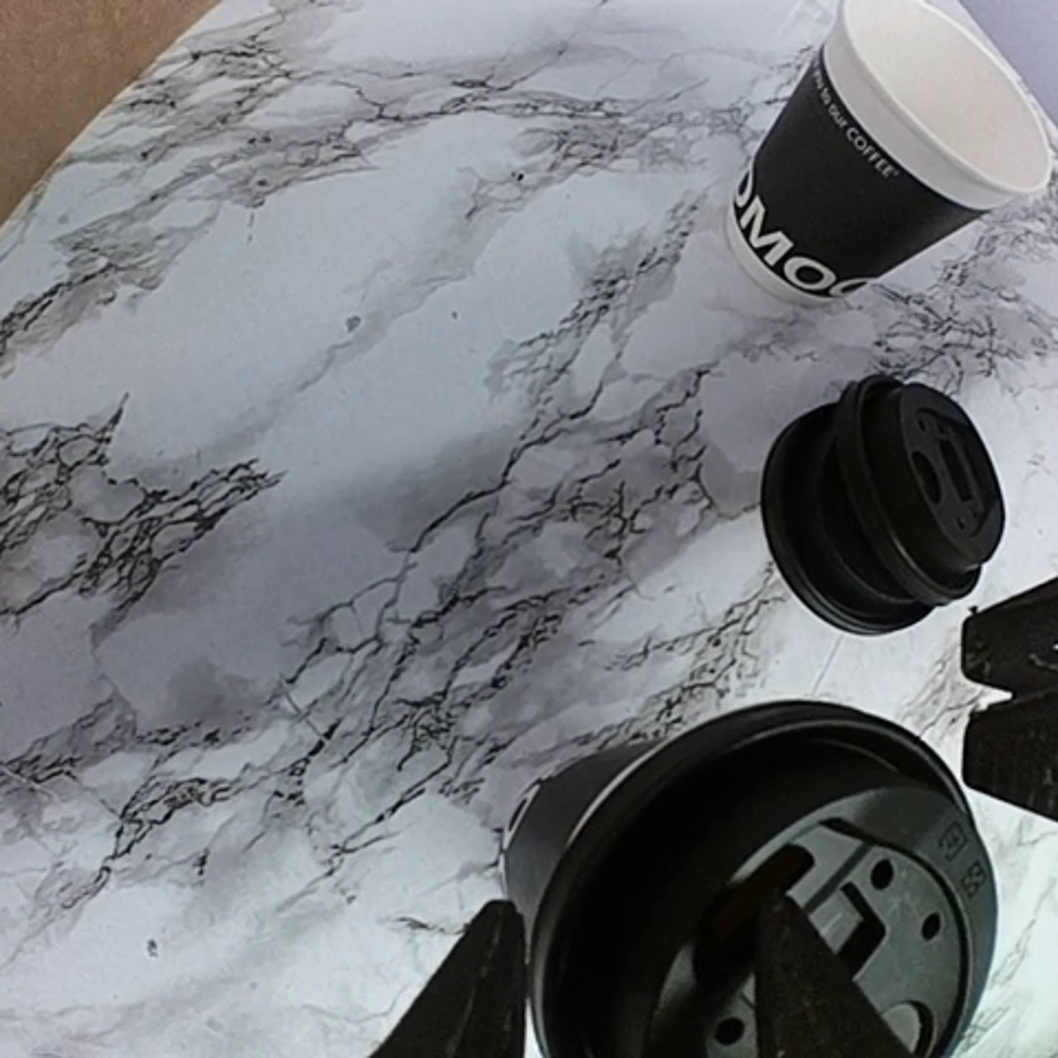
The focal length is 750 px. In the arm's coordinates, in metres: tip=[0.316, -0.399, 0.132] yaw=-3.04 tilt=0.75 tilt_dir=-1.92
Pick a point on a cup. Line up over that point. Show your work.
Cup: at (907, 133)
Going straight down, the gripper lands at: (639, 930)
Gap right in the image ≈ 0.092 m
Gap up in the image ≈ 0.186 m
Image right, in the arm's axes = (cos(yaw), sin(yaw)) = (cos(-3.04), sin(-3.04)) = (-0.995, -0.101)
Image up, in the arm's axes = (-sin(yaw), cos(yaw)) = (0.101, -0.995)
Move = gap right × image right + gap up × image up = 0.092 × (-0.995, -0.101) + 0.186 × (0.101, -0.995) = (-0.073, -0.194) m
Target = tip + move = (0.316, -0.399) + (-0.073, -0.194) = (0.243, -0.593) m
Length of the move = √((-0.073)² + (-0.194)²) = 0.207 m
Lined up before the move (within 0.02 m)? 0.207 ≥ 0.02, so no
